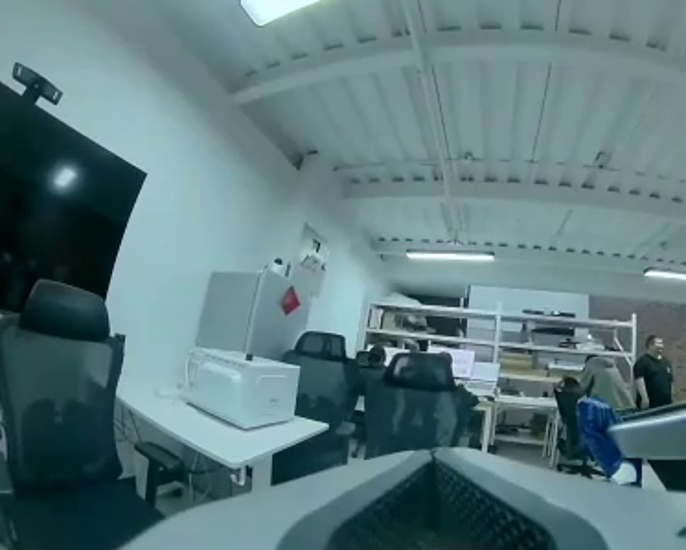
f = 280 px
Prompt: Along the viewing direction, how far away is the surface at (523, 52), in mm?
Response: 1436

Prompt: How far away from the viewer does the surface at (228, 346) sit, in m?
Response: 2.230

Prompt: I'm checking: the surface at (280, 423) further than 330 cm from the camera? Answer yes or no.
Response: no

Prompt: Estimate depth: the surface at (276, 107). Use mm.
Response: 3218

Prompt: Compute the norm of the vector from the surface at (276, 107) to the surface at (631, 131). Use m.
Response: 3.927

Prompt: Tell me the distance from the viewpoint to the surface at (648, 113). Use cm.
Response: 139.3

